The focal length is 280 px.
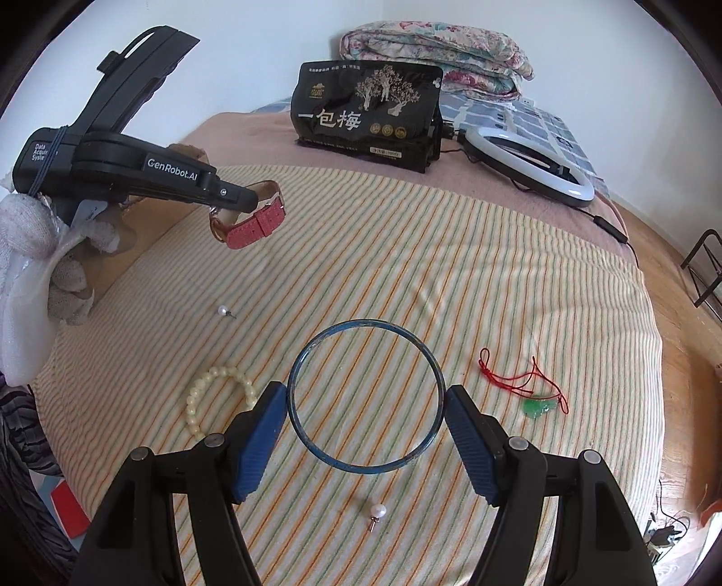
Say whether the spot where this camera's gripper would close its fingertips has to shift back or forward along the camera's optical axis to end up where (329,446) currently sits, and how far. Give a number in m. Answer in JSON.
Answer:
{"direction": "forward", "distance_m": 0.027}

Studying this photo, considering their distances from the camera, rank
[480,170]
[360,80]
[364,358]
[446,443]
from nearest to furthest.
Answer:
1. [446,443]
2. [364,358]
3. [360,80]
4. [480,170]

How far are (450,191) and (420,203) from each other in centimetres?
6.1

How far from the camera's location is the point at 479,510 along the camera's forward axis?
128mm

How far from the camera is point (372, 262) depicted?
9.26 inches

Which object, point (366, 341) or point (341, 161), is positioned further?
point (341, 161)

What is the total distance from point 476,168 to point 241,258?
1.134 feet

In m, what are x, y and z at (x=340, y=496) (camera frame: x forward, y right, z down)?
(0.139, -0.013, 0.109)

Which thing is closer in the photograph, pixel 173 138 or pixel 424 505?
pixel 424 505

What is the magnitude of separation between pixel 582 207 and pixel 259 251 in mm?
463

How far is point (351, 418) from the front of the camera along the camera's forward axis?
0.548 feet

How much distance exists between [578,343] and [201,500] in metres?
0.268

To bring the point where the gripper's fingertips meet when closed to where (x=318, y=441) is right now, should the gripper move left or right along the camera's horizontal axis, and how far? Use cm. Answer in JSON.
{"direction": "left", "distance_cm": 2.8}

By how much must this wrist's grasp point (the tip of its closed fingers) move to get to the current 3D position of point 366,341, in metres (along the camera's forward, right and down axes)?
(0.067, 0.001, -0.017)

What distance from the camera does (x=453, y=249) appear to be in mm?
244

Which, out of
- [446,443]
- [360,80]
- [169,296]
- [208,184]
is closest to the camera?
[208,184]

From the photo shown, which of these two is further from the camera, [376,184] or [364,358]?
[376,184]

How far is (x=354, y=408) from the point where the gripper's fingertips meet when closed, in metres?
0.049

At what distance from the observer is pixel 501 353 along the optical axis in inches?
7.35

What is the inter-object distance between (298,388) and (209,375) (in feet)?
0.226

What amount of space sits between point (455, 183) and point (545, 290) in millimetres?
186

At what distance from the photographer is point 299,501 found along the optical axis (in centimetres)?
13.6

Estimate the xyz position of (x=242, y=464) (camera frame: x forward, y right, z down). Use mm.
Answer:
(62, -33, 41)

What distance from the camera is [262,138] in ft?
1.407

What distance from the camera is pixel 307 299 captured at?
21.6 cm

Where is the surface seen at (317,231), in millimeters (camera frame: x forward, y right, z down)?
(260, -44, -80)

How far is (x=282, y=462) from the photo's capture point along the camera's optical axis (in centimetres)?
15.0
